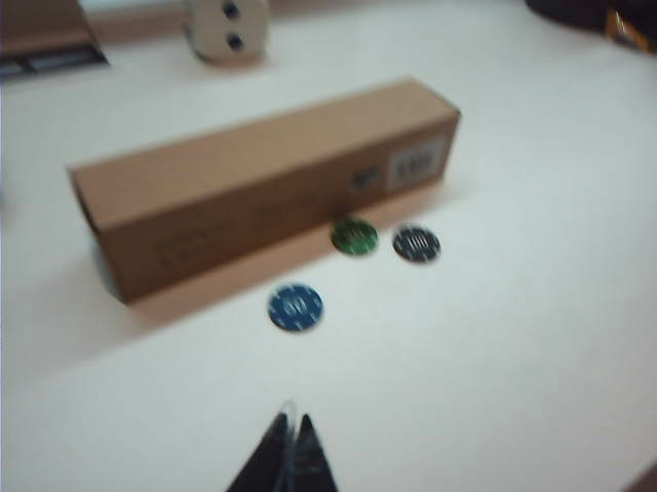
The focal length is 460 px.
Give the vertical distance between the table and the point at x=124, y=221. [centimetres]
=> approximately 6.7 cm
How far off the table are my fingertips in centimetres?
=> approximately 17.7 cm
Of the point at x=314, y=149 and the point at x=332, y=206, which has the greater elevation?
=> the point at x=314, y=149
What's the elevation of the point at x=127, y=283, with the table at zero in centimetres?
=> approximately 2.0 cm
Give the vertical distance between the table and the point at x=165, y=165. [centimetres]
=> approximately 6.8 cm
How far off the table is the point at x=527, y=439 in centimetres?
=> approximately 0.0 cm
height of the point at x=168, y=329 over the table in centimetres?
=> approximately 0.0 cm
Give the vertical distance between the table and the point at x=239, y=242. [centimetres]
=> approximately 1.8 cm
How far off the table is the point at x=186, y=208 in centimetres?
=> approximately 6.3 cm
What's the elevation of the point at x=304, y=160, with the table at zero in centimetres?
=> approximately 6.8 cm
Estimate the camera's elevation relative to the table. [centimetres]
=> approximately 27.4 cm
